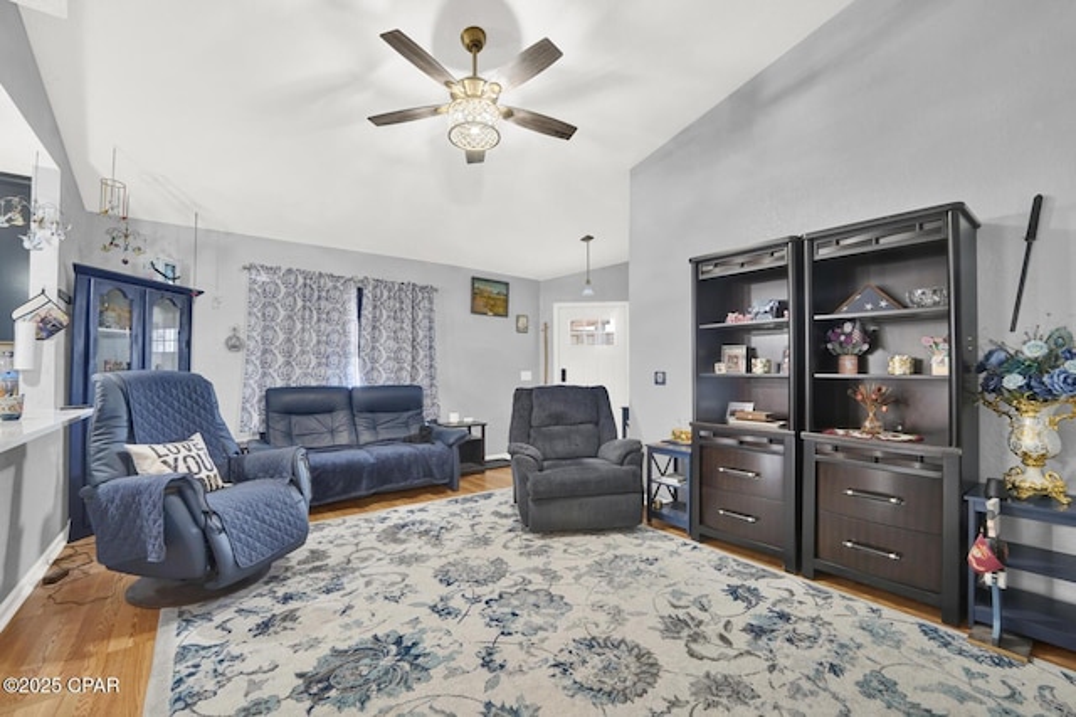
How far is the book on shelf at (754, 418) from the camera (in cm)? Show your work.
Endpoints: (729, 415), (788, 422)
Actual size: about 37.7 cm
Apparent size = sqrt((788 - 729)^2 + (422 - 415)^2) = 59 px
Focal length: about 480 px
Distance = focal length * actual size / apparent size = 480 * 37.7 / 59 = 306.7 cm
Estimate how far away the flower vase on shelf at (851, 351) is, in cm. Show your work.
Endpoints: (850, 320), (850, 375)
Actual size: about 31.2 cm
Apparent size = 375 - 320 = 55 px
Distance = focal length * actual size / apparent size = 480 * 31.2 / 55 = 272.3 cm
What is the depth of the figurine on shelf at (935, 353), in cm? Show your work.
Endpoints: (935, 336), (937, 376)
Actual size: about 19.5 cm
Apparent size = sqrt((937 - 935)^2 + (376 - 336)^2) = 40 px
Distance = focal length * actual size / apparent size = 480 * 19.5 / 40 = 234.0 cm
